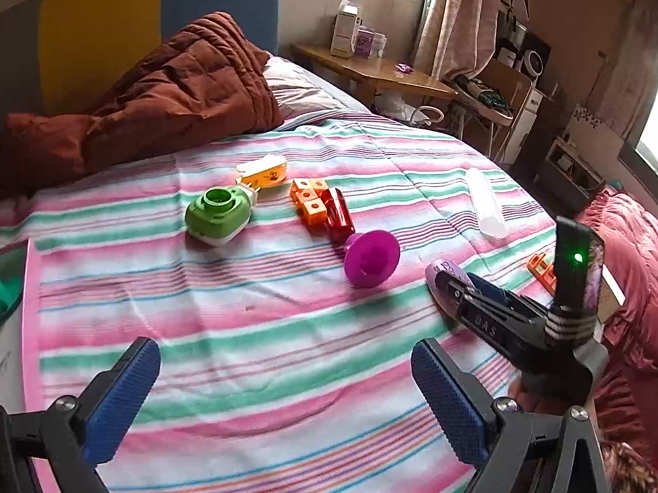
The real width of the yellow box at pixel (x=263, y=170) is roughly 3.8 centimetres.
The camera is separated from the brown quilt at pixel (x=150, y=104) by 34.9 centimetres.
The photo places the red cylinder at pixel (x=339, y=215) at a depth of 31.3 centimetres.
